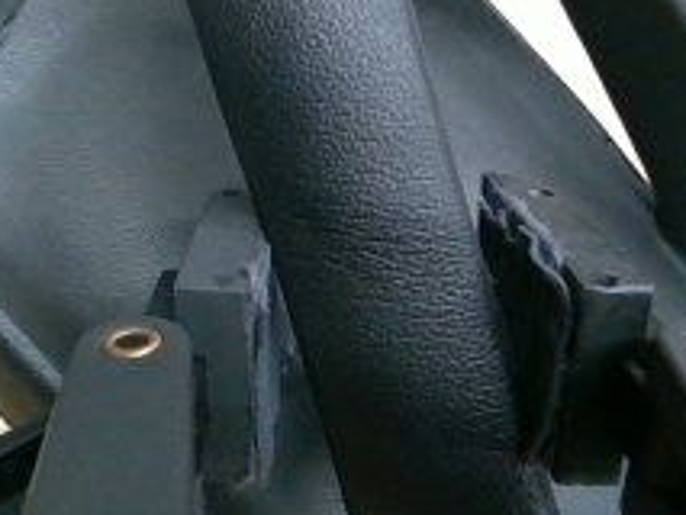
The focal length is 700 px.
(1) Compute the depth of the spot at pixel (x=343, y=381) in camera coordinates. (Unit: cm) A rough figure will do. Just the number.
Solution: 8
(2) What's the distance from my viewpoint to the spot at pixel (x=391, y=278)? (Unit: cm) A rough figure will do. Just the number.
Solution: 8
(3) What depth does the camera see the spot at pixel (x=446, y=500) at? (Unit: cm) A rough figure will do. Just the number.
Solution: 8
(4) What distance separates the spot at pixel (x=391, y=278) from the spot at pixel (x=504, y=455)? (Unit: cm) A rough figure will do. Just the number.
Solution: 2
